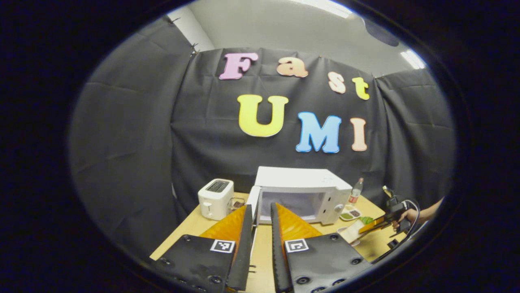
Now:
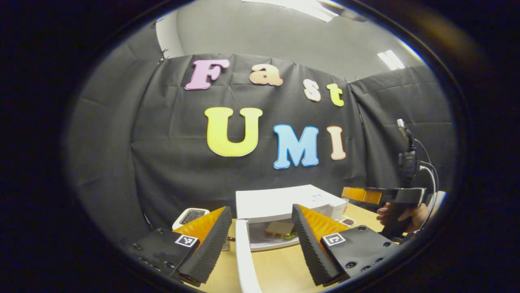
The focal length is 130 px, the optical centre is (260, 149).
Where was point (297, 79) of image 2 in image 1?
[322, 72]
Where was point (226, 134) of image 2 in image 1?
[255, 117]
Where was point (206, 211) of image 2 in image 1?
[230, 183]
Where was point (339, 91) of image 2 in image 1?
[365, 85]
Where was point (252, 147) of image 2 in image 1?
[278, 129]
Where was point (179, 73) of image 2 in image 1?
[212, 65]
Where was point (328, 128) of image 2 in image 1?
[351, 120]
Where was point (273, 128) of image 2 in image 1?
[297, 114]
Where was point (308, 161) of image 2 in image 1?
[329, 148]
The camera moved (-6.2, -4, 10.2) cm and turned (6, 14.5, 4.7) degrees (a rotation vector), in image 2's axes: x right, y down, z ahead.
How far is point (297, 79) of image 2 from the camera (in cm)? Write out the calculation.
Same point in image 1: (322, 72)
Lens distortion: too large to triangulate
Depth by eye ~ 88.5 cm
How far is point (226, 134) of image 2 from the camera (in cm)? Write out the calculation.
Same point in image 1: (255, 117)
Lens distortion: small
Without the rotation = (255, 117) rotated by (-6, -14.5, -4.7) degrees = (219, 132)
Disparity in x = 219 - 226 = -7 px, too small to triangulate
Depth by eye ~ 72.0 cm
